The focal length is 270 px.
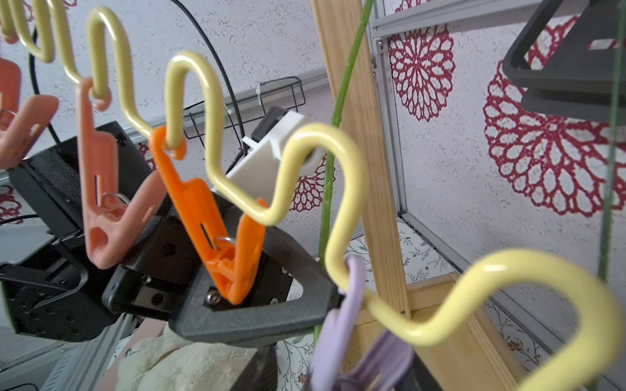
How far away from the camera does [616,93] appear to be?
0.475ft

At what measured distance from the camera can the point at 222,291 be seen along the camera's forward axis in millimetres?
136

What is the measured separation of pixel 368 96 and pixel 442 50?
239mm

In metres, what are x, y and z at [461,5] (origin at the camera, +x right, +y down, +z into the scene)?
(0.193, -0.228, 0.347)

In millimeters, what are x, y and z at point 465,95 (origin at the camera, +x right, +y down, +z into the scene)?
(245, -149, 424)

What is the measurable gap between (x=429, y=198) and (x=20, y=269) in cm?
63.5

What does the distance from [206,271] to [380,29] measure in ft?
1.89

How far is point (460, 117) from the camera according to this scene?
1.475ft

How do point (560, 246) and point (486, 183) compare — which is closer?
point (560, 246)

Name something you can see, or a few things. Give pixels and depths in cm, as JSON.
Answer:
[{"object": "lilac clothespin", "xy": [326, 369], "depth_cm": 7.7}]

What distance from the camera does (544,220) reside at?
351mm

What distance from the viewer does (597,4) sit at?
0.679ft

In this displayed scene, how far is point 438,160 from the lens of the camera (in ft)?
1.78

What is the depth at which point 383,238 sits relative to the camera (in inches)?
14.83

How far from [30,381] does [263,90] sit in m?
0.74

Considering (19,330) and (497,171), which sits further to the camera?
(497,171)

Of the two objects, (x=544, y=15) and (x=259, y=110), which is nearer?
(x=544, y=15)

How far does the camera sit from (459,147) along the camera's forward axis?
47.1 cm
